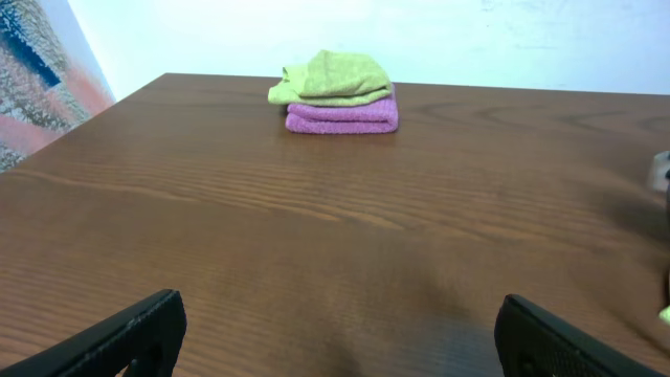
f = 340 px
Q: If I'm looking through this camera, how far away is the purple cloth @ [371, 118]? Use cm. Roughly is fine. Just the number.
A: 44
Q: Is the pointing axis of your fingers within 3 cm of the purple cloth?
A: no
